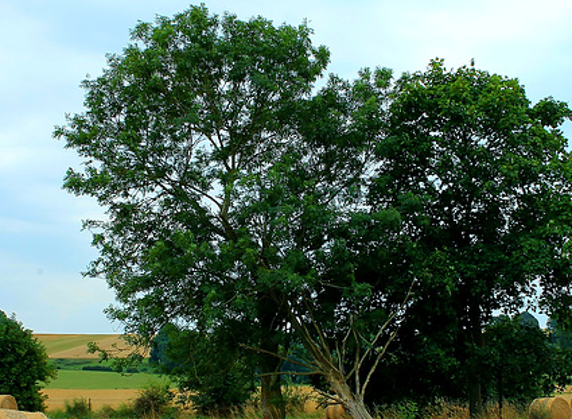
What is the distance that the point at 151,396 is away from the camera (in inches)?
1445

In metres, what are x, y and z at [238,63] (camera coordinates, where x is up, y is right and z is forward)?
(4.38, -1.43, 22.66)

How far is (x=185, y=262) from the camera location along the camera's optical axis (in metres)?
20.4

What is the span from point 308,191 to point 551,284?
8163mm

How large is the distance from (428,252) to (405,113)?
4621 millimetres

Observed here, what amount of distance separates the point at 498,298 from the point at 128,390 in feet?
113

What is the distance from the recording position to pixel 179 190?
22.9 meters

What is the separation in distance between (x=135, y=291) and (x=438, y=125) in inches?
423

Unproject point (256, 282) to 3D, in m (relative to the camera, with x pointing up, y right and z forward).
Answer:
(-2.09, -0.85, 21.44)

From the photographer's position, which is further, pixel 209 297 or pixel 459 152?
pixel 459 152

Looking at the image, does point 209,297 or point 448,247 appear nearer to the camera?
point 209,297

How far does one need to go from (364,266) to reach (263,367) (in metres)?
4.56

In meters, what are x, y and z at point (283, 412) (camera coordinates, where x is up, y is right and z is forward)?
(-6.49, -0.09, 23.73)

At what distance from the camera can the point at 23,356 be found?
1259 inches

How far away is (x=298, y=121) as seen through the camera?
76.5 ft

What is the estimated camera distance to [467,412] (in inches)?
822

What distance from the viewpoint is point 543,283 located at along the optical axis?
23.5 m

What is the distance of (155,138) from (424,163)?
846 centimetres

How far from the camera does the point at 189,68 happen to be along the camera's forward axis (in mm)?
22592

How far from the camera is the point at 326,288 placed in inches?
902
